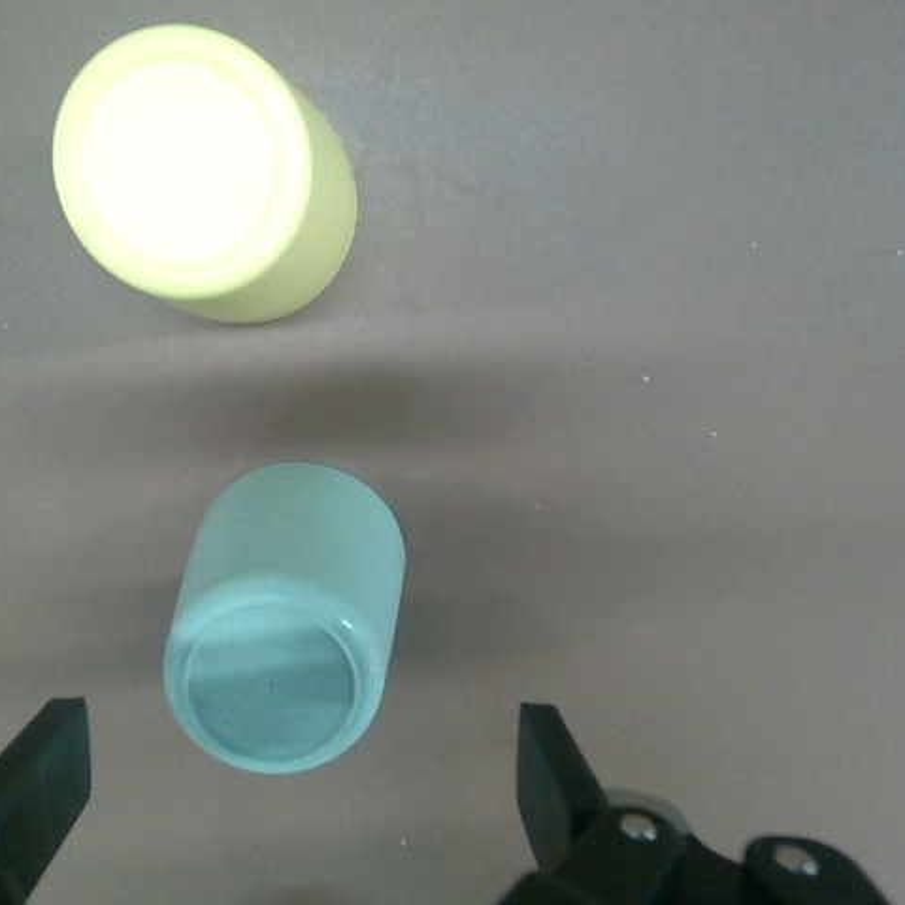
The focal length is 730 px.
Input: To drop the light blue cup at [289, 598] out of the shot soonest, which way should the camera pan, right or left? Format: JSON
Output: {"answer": "right"}
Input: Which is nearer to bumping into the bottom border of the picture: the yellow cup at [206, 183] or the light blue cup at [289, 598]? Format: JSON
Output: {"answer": "the light blue cup"}
